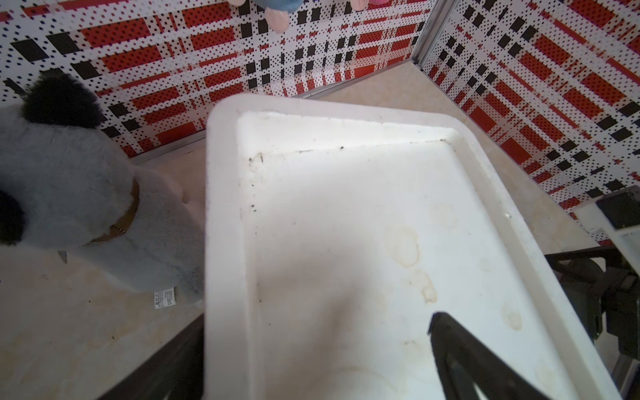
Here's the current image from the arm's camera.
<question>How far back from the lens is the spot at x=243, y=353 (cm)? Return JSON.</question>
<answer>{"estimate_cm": 7.4}</answer>
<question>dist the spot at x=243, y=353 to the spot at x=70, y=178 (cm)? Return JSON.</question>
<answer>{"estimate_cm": 21.4}</answer>
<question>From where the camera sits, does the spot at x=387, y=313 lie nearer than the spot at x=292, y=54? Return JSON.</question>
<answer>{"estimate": true}</answer>
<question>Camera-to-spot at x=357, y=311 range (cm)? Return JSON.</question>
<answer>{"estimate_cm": 11.2}</answer>
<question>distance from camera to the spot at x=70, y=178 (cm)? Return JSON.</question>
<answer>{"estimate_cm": 17.9}</answer>
